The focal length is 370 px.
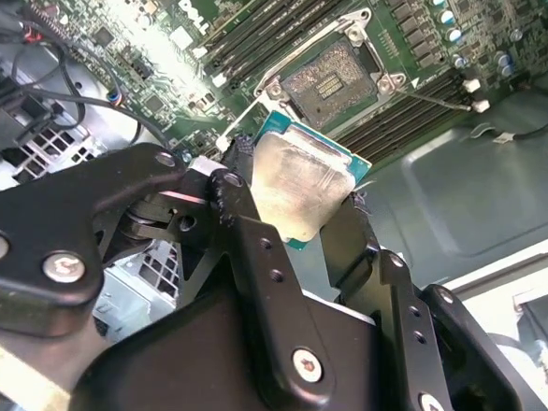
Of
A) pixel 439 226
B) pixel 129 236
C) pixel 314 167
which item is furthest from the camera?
pixel 439 226

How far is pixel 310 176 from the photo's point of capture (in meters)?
0.143

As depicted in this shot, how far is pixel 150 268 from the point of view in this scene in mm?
325

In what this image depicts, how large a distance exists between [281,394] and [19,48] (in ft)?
1.037

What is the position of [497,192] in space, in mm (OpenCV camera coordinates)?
(147, -8, 242)

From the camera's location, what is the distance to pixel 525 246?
0.201 metres

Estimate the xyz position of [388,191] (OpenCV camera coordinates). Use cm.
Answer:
(9.5, -1.2, 31.0)

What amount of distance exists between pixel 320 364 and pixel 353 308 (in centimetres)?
4.9

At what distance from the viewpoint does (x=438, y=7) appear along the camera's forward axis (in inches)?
10.15

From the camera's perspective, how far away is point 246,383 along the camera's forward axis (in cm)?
6.1

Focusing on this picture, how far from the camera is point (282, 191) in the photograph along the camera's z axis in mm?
147

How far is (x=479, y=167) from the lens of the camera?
0.269 metres

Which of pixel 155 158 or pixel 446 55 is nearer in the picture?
pixel 155 158

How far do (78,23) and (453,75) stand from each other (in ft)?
0.923

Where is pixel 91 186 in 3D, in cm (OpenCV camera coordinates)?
(-4.0, -0.4, 8.0)

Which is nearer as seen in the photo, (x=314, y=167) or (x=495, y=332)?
(x=314, y=167)

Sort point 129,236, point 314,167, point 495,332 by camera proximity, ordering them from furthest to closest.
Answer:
1. point 495,332
2. point 314,167
3. point 129,236

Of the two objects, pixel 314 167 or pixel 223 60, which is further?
pixel 223 60

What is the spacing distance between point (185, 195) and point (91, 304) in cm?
4.9

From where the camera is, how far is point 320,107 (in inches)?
11.76

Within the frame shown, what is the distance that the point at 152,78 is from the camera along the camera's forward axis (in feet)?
0.950

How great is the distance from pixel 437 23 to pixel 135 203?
260mm

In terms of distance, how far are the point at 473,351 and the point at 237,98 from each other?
0.823 feet
